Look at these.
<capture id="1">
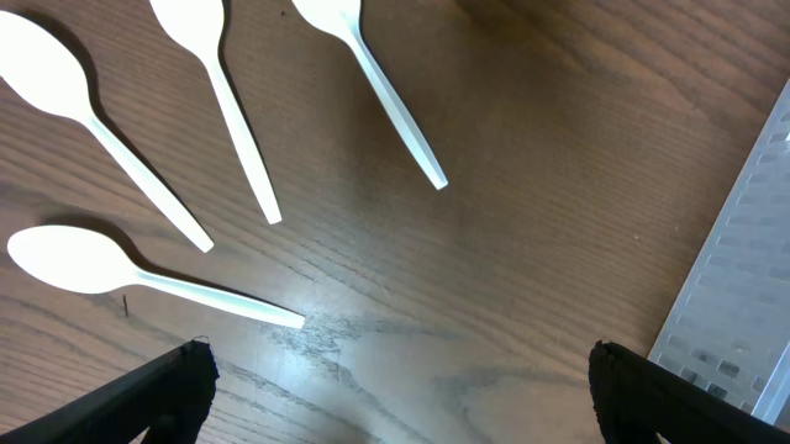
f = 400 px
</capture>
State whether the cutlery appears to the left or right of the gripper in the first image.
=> left
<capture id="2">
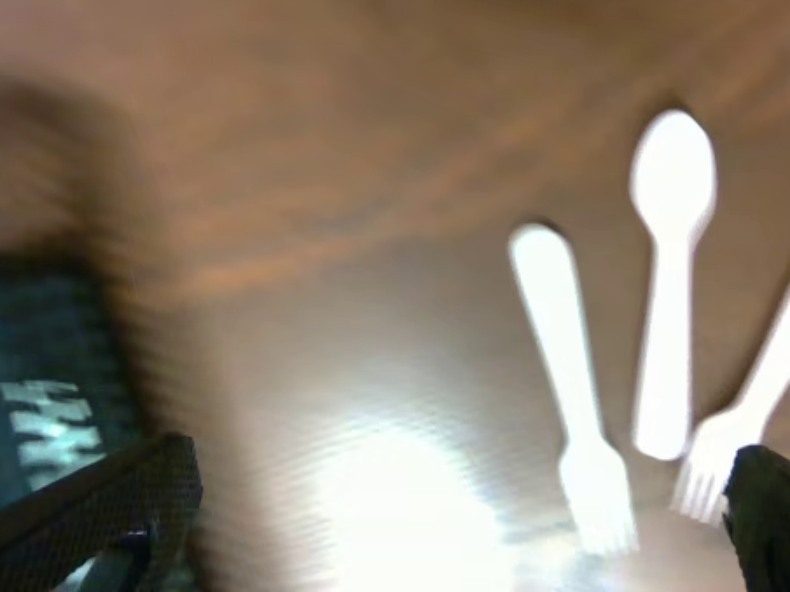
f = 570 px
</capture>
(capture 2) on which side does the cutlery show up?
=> right
